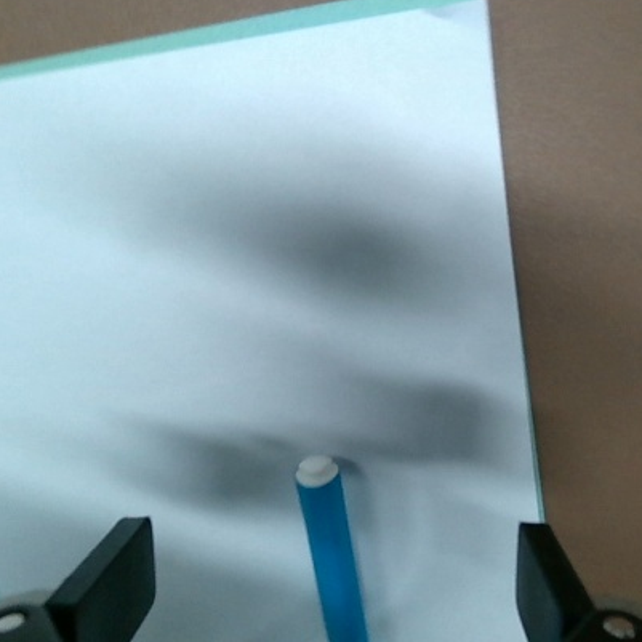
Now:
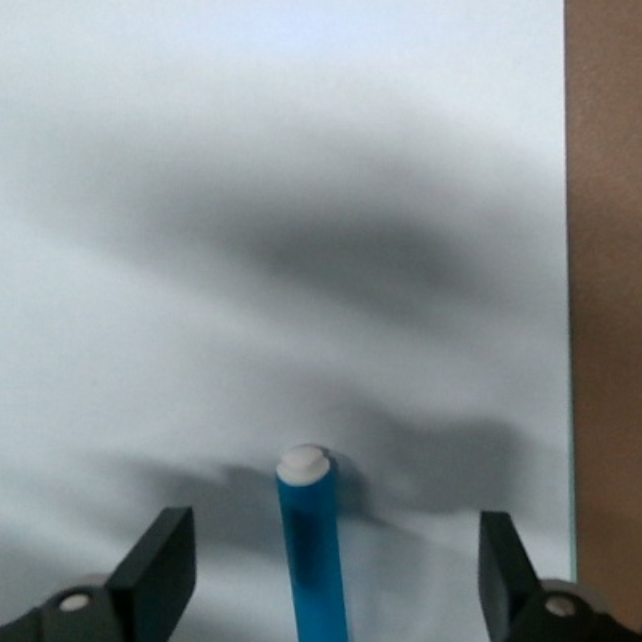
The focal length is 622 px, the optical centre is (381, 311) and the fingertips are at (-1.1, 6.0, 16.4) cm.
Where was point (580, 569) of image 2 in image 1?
[546, 510]
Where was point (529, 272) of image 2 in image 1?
[481, 261]
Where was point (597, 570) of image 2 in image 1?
[561, 511]
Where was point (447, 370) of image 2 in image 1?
[422, 348]
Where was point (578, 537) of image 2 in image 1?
[542, 482]
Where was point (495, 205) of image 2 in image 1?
[450, 209]
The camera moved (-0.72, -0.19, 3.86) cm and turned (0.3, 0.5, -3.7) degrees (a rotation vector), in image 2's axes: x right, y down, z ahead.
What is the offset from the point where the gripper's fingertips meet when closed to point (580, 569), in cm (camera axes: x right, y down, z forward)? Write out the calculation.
Same point in image 1: (546, 510)
Lens distortion: small
With the camera's turn undone = (546, 510) rotated by (-0.3, -0.5, 3.7) degrees = (527, 523)
Disparity in x = 527 − 580 = -53 px
Pixels from centre = 527 − 381 = 146 px
Depth = (focal length × move right − pixels from centre × move ahead) / disparity = (622 × (-0.72) − 146 × 3.86) / (-53) = (-447.84 − 563.56) / (-53) = -1011.4 / (-53) = 19.1 cm
Right of the camera = (x − centre x) × depth / focal length = (580 − 381) × 19.1 / 622 = 6.1 cm
Down from the camera = (y − centre y) × depth / focal length = (569 − 311) × 19.1 / 622 = 7.9 cm
Offset = (right, down, depth) − fingertips = (6.1, 7.9, 19.1) − (-1.1, 6.0, 16.4) = (7.2, 1.9, 2.7) cm
Would closing now pinch that exact spot? no
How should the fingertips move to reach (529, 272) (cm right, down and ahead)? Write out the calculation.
Same point in image 1: (481, 261)
Lens distortion: small
With the camera's turn undone = (481, 261) rotated by (-0.3, -0.5, 3.7) degrees = (478, 271)
Disparity in x = 478 − 529 = -51 px
Pixels from centre = 478 − 381 = 97 px
Depth = (focal length × move right − pixels from centre × move ahead) / disparity = (622 × (-0.72) − 97 × 3.86) / (-51) = (-447.84 − 374.42) / (-51) = -822.26 / (-51) = 16.1 cm
Right of the camera = (x − centre x) × depth / focal length = (529 − 381) × 16.1 / 622 = 3.8 cm
Down from the camera = (y − centre y) × depth / focal length = (272 − 311) × 16.1 / 622 = -1.0 cm
Offset = (right, down, depth) − fingertips = (3.8, -1.0, 16.1) − (-1.1, 6.0, 16.4) = (4.9, -7.0, -0.3) cm
Would closing now pinch that exact spot? no
